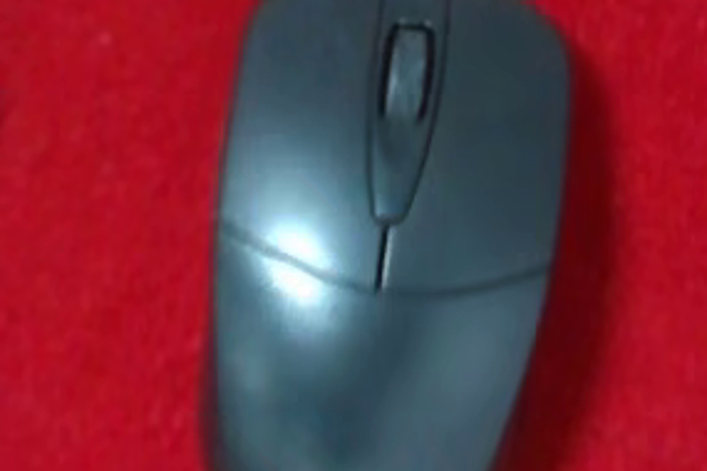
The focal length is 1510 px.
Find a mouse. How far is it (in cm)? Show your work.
Location: (390, 189)
Edges: (211, 254), (545, 302)
Span in the image = sqrt((545 - 211)^2 + (302 - 254)^2) = 337 px
Physical span ≈ 5.4 cm
Distance = focal length * physical span / span in the image = 1510 * 5.4 / 337 = 24.2 cm
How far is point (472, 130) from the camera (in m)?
0.248
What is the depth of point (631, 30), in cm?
27.9
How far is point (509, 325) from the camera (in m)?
0.241
